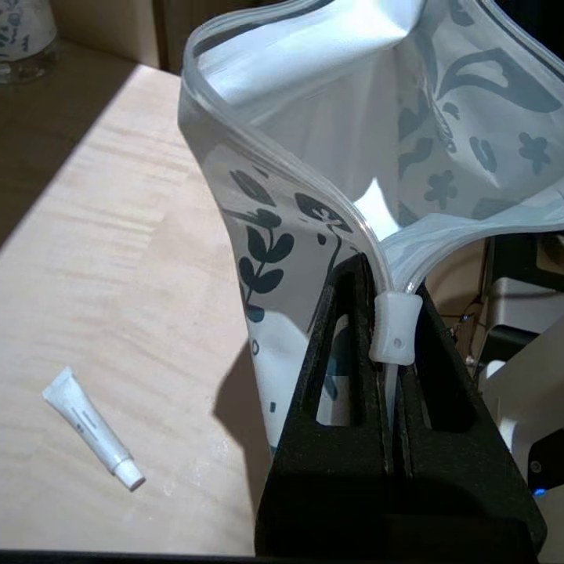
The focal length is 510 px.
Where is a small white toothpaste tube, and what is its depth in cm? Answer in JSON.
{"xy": [92, 428], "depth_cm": 26.2}
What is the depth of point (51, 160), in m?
0.339
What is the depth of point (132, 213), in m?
0.331
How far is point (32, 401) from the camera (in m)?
0.271
